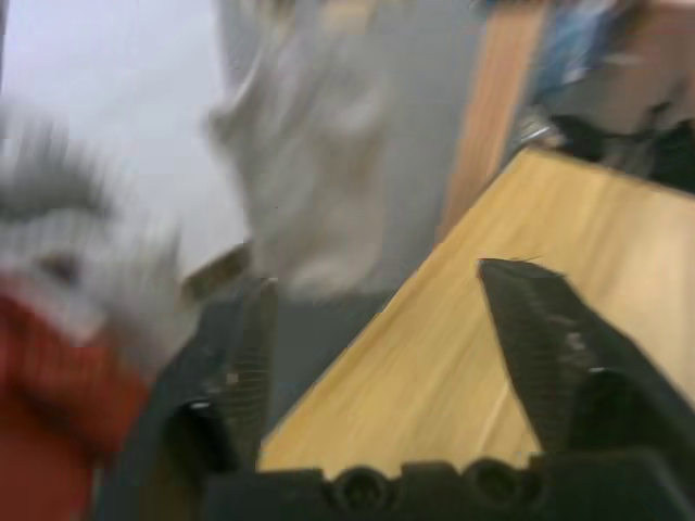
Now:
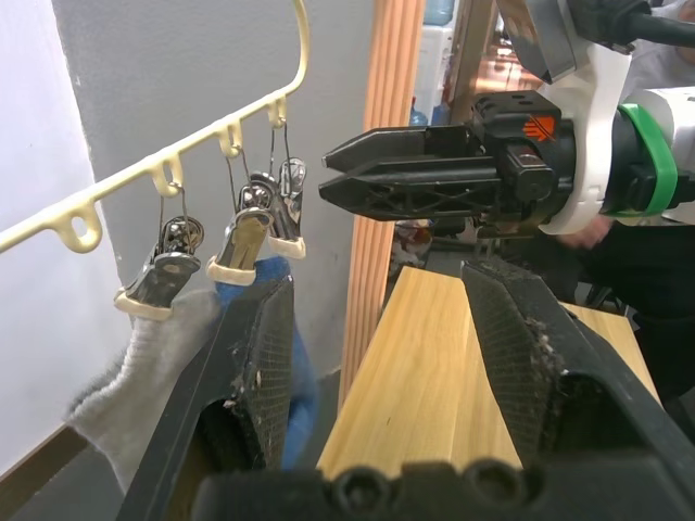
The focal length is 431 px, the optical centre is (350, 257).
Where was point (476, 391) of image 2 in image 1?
[586, 271]
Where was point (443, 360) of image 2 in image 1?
[552, 239]
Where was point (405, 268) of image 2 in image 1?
[523, 153]
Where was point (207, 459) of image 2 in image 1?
on the gripper
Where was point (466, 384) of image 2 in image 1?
[575, 264]
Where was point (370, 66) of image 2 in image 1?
out of view
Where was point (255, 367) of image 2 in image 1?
on the gripper
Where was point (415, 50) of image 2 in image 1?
out of view
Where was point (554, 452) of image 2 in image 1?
on the gripper
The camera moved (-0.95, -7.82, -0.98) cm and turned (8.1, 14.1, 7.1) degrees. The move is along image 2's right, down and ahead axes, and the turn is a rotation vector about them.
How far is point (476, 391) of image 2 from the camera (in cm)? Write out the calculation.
In image 1: (586, 271)
Lens distortion: small
With the camera's turn undone = (586, 271) rotated by (-8.1, -14.1, -7.1) degrees = (467, 308)
Shift in y = 308 - 391 = -83 px
Pixels from centre = 308 - 257 = 51 px
Depth = (focal length × move down - pixels from centre × move ahead) / shift = (431 × (-7.82) - 51 × (-0.98)) / (-83) = (-3370.42 - (-49.98)) / (-83) = -3320.44 / (-83) = 40.0 cm
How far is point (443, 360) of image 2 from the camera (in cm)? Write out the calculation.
In image 1: (552, 239)
Lens distortion: small
With the camera's turn undone = (552, 239) rotated by (-8.1, -14.1, -7.1) degrees = (434, 283)
Shift in y = 283 - 360 = -77 px
Pixels from centre = 283 - 257 = 26 px
Depth = (focal length × move down - pixels from centre × move ahead) / shift = (431 × (-7.82) - 26 × (-0.98)) / (-77) = (-3370.42 - (-25.48)) / (-77) = -3344.94 / (-77) = 43.4 cm
